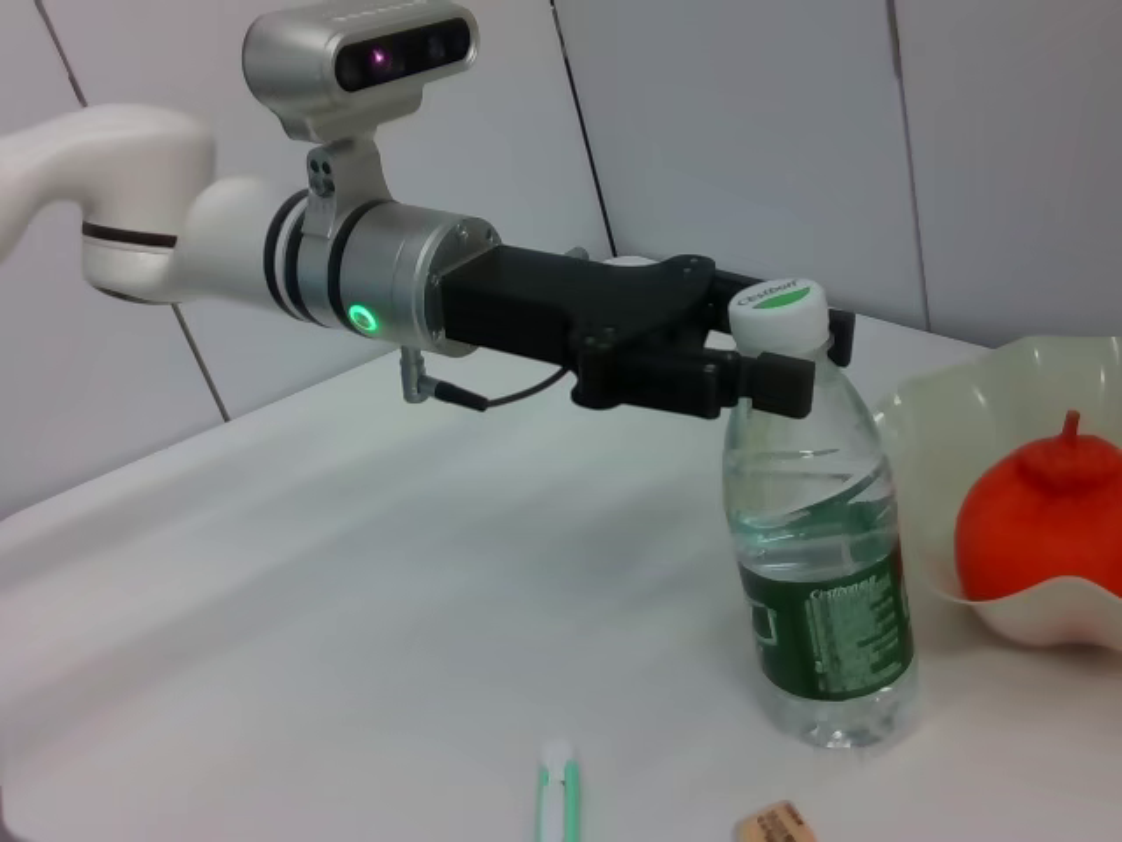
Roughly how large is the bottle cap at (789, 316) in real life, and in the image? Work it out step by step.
True span ≈ 3.1 cm
Opposite edges: (729, 319), (827, 315)
Span in the image = √((827 - 729)² + (319 - 315)²) = 98 px
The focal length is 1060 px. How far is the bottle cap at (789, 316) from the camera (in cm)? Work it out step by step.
Depth = focal length × true span / span in the image = 1060 × 3.1 / 98 = 33.5 cm
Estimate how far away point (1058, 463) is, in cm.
41.6
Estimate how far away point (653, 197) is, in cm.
93.6
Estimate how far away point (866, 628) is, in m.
0.374
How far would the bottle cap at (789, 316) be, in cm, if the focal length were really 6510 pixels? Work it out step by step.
Depth = focal length × true span / span in the image = 6510 × 3.1 / 98 = 205.9 cm
